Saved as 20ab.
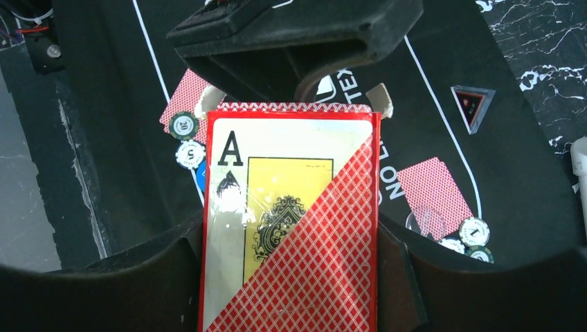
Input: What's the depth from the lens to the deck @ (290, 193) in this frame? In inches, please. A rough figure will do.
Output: The depth is 4 inches.
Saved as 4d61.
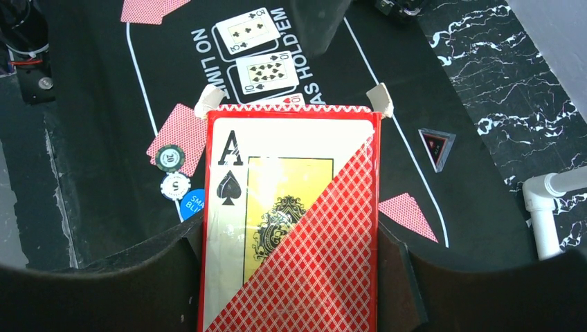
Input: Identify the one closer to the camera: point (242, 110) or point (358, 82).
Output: The nearer one is point (242, 110).
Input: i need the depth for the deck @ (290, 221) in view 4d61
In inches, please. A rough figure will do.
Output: Roughly 4 inches from the viewpoint.
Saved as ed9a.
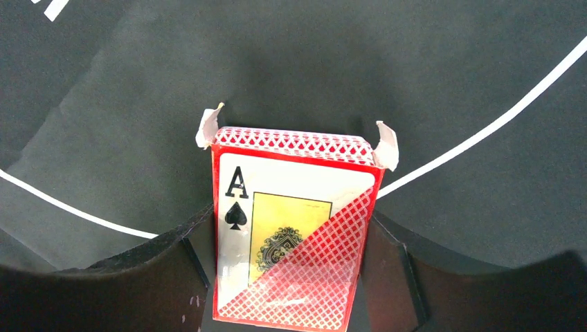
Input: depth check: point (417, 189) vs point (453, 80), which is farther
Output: Looks like point (417, 189).
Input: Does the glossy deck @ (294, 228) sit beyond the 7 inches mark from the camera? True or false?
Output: False
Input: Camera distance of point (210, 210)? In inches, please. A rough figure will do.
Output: Depth: 5 inches.
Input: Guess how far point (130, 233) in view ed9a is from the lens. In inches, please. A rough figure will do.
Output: About 7 inches from the camera.
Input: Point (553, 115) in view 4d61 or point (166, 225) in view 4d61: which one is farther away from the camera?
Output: Probably point (553, 115) in view 4d61.
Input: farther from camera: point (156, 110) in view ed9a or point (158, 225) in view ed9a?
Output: The more distant is point (158, 225) in view ed9a.
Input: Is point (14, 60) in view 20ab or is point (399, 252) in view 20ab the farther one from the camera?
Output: Point (14, 60) in view 20ab, I'd say.
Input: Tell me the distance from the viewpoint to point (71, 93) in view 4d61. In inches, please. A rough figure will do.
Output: That's 17 inches.
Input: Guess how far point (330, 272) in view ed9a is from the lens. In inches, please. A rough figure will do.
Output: The camera is 5 inches from point (330, 272) in view ed9a.
